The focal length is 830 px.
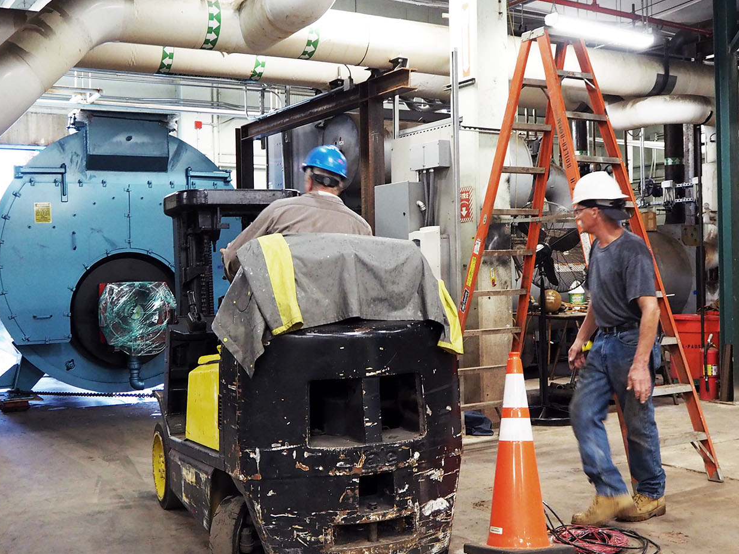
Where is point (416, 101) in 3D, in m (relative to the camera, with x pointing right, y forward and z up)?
(0.52, 9.41, 1.97)

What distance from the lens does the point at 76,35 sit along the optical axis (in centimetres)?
605

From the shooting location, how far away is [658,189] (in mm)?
10840

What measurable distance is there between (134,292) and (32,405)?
6.10 ft

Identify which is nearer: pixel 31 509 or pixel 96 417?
pixel 31 509

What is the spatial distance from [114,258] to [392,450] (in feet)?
18.5

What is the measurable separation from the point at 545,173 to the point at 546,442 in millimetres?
2025

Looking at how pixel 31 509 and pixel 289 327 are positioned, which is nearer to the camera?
pixel 289 327

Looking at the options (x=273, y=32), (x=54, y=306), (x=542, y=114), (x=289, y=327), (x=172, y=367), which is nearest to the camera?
(x=289, y=327)

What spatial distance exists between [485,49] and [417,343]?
14.0 ft

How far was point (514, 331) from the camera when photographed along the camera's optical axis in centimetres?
578

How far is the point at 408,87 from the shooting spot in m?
6.52

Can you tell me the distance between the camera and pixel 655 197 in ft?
36.8

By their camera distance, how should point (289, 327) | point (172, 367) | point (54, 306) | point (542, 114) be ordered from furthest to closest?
point (542, 114) > point (54, 306) > point (172, 367) > point (289, 327)

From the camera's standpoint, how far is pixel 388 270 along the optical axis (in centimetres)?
338

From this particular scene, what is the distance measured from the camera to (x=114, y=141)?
8.21m

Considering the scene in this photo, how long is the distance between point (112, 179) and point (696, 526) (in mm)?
6240

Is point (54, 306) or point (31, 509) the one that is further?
point (54, 306)

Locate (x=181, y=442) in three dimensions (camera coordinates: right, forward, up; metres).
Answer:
(-0.94, 4.10, -0.83)

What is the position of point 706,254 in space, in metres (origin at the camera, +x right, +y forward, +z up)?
(4.50, 11.31, 0.30)

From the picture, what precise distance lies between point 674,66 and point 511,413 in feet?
25.5

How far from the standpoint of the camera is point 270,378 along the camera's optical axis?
316 centimetres

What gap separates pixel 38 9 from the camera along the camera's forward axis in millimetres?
6779
